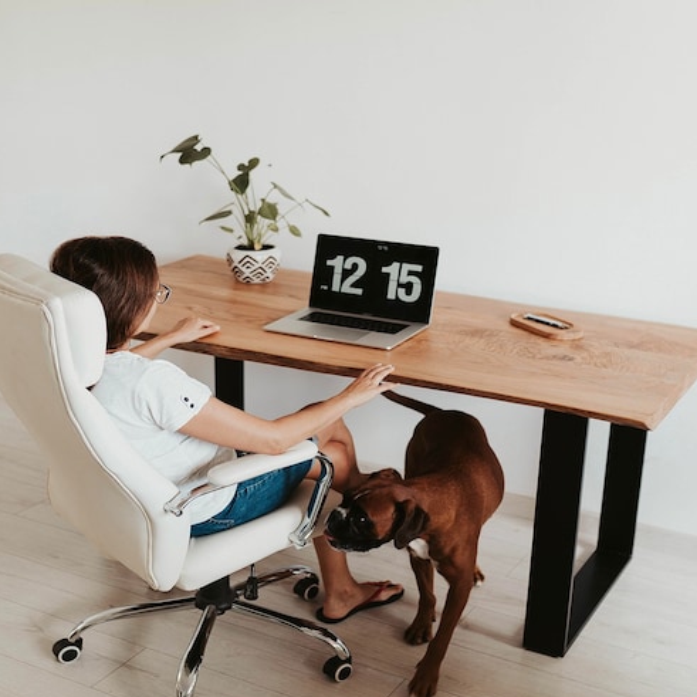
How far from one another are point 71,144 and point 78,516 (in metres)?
1.86

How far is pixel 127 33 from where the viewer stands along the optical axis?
3516 mm

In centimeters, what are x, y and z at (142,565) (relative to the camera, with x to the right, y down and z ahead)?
(-39, 41, 210)

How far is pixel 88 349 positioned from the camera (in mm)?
1907

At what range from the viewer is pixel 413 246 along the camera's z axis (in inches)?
107

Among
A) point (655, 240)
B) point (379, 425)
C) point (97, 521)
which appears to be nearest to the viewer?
point (97, 521)

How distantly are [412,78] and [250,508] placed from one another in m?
1.42

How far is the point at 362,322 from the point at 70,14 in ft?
5.38

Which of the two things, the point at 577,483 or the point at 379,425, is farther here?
the point at 379,425

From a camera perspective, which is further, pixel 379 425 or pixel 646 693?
pixel 379 425

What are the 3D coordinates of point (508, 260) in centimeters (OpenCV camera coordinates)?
(45, -25, 311)

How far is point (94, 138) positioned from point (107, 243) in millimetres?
1667

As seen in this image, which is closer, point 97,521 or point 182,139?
point 97,521

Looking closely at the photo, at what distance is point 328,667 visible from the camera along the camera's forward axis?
241cm

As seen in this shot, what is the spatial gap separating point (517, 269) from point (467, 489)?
915 millimetres

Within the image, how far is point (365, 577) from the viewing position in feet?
9.45

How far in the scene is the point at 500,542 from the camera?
3093 millimetres

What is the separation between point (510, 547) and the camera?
121 inches

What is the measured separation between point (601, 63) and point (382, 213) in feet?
2.50

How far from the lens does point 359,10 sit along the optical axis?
3123 mm

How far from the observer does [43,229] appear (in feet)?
12.7

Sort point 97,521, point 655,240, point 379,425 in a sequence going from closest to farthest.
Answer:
point 97,521 → point 655,240 → point 379,425

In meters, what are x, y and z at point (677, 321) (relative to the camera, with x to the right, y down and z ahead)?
(0.86, -0.07, 2.91)
